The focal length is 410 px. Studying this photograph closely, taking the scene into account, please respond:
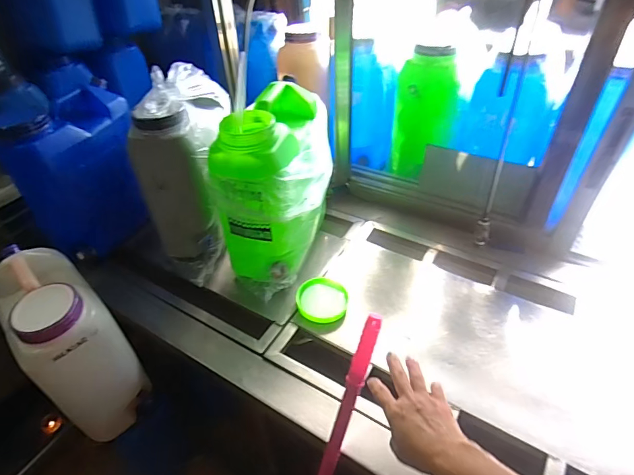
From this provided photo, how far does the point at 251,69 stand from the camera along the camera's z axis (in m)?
1.44

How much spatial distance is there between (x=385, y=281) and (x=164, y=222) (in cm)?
58.8

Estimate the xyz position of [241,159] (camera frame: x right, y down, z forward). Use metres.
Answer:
(-0.150, -0.154, 0.783)

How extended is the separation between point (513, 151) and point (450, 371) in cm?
64.9

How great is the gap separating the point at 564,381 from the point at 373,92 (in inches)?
34.97

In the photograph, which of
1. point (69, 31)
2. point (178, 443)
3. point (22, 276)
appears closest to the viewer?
point (22, 276)

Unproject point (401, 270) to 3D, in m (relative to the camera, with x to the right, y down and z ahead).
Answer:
(0.216, 0.086, 1.087)

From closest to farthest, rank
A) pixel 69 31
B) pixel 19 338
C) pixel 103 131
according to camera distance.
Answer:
pixel 19 338
pixel 103 131
pixel 69 31

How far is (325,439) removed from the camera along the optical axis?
29.16 inches

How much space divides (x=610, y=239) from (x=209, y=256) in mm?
1672

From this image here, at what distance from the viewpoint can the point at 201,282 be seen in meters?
1.05

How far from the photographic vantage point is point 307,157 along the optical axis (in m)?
0.89

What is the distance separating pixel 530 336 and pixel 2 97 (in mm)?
1527

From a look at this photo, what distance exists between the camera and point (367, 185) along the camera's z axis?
1.33 m

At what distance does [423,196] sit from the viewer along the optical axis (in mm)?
1252

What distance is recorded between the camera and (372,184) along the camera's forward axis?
132.8cm

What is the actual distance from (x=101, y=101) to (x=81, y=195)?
0.834 ft

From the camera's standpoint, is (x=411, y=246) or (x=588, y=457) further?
(x=411, y=246)

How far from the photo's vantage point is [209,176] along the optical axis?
847 millimetres

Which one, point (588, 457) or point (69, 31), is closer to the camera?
point (588, 457)

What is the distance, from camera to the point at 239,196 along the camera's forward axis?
85.1cm

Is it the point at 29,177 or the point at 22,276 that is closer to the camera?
the point at 22,276

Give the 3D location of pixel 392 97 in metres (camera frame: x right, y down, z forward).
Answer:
(0.226, -0.430, 1.266)
